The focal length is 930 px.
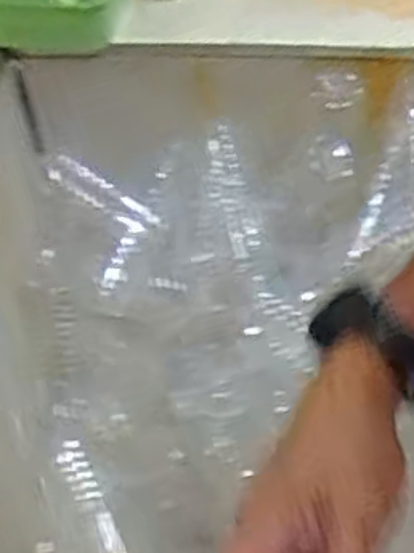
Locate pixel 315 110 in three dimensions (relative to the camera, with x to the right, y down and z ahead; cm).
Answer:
(9.1, -13.9, 77.1)

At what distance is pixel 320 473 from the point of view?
0.45 m

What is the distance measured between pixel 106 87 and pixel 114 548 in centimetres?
39.9

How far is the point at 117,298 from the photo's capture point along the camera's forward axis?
0.85 m

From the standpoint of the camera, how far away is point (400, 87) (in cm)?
77.5

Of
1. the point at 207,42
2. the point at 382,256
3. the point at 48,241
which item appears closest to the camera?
the point at 382,256

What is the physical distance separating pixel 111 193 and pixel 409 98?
0.934 feet

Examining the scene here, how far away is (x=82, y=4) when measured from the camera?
73.5 cm

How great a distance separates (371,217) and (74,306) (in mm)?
308

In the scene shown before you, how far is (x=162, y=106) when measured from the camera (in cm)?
79.7

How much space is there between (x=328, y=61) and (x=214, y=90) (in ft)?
0.33

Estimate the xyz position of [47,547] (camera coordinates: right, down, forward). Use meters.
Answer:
(-0.142, 0.238, 0.842)

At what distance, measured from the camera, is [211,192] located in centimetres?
84.4

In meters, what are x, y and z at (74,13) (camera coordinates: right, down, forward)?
(-0.109, -0.217, 0.749)

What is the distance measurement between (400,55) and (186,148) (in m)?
0.20

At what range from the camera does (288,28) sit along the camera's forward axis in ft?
2.63

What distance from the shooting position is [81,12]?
74.8 centimetres

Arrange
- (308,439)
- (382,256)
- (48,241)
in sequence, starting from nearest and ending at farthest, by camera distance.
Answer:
(308,439) < (382,256) < (48,241)

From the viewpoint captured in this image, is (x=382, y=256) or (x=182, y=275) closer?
(x=382, y=256)

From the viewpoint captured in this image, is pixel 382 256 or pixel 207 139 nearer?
pixel 382 256

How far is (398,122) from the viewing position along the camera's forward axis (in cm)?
78.0

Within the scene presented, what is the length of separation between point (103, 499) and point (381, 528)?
0.45 metres

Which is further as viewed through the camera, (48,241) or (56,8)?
(48,241)
